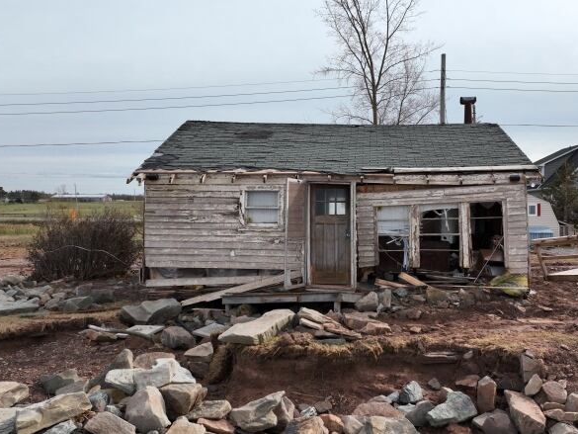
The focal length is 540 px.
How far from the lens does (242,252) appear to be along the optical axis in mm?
11525

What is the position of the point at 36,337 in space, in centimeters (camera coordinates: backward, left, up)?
(-924, 424, -202)

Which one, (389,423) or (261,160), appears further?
(261,160)

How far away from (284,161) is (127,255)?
6.37 meters

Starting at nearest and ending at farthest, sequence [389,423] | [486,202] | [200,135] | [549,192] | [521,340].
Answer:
[389,423] → [521,340] → [486,202] → [200,135] → [549,192]

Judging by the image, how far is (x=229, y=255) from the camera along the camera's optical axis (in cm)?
1157

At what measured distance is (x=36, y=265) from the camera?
1524 cm

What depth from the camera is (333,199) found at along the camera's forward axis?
1153 cm

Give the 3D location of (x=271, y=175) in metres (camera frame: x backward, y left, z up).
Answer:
(-11.43, 0.37, 0.88)

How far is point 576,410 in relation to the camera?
631 cm

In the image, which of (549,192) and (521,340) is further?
(549,192)

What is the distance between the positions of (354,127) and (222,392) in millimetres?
9846

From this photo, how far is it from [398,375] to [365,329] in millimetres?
1061

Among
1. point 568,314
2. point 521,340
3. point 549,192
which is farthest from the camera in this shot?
point 549,192

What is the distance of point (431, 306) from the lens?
9973 millimetres

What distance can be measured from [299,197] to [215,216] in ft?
6.39

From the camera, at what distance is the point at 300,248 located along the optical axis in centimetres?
1119

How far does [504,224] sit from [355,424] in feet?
20.9

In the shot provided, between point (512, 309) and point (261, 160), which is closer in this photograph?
point (512, 309)

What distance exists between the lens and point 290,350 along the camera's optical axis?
7.45m

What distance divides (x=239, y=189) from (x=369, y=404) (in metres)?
6.08

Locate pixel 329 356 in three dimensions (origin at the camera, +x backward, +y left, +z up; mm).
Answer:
(-7378, -557, -1907)

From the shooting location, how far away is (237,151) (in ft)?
41.7
